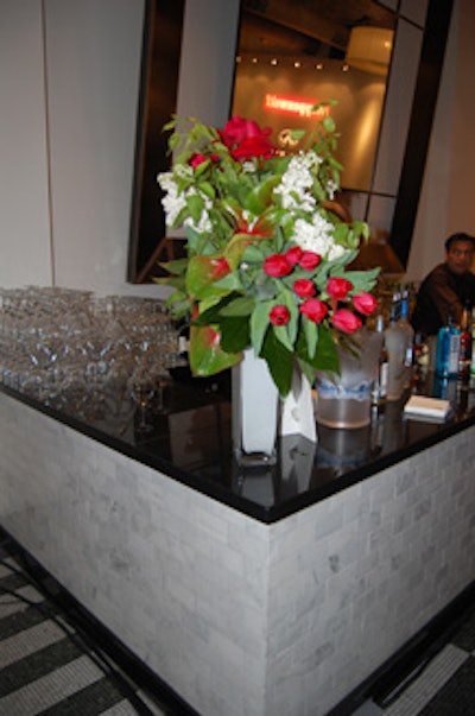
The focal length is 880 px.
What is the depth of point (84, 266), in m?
3.56
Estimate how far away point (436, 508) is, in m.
2.53
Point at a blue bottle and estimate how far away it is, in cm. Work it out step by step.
Location: (448, 350)
Endpoints: (445, 376), (449, 317)
Apparent size = sqrt((449 - 445)^2 + (376 - 317)^2) = 59 px
Physical size ≈ 20.1 cm
Depth = focal length * physical size / apparent size = 880 * 20.1 / 59 = 299.8 cm
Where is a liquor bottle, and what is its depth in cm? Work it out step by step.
Location: (396, 352)
Endpoints: (394, 399), (396, 293)
Apparent size = sqrt((396 - 394)^2 + (399 - 293)^2) = 106 px
Physical size ≈ 31.7 cm
Depth = focal length * physical size / apparent size = 880 * 31.7 / 106 = 263.2 cm
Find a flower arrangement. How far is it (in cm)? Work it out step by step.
Location: (261, 248)
Endpoints: (226, 125), (311, 381)
Apparent size = sqrt((311 - 226)^2 + (381 - 125)^2) = 270 px
Physical size ≈ 61.2 cm
Depth = focal length * physical size / apparent size = 880 * 61.2 / 270 = 199.5 cm
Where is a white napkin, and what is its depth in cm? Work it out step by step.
Location: (426, 407)
Endpoints: (404, 406), (449, 409)
Apparent size = sqrt((449 - 404)^2 + (409 - 406)^2) = 45 px
Physical size ≈ 13.1 cm
Depth = focal length * physical size / apparent size = 880 * 13.1 / 45 = 256.2 cm
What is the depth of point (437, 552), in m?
2.60
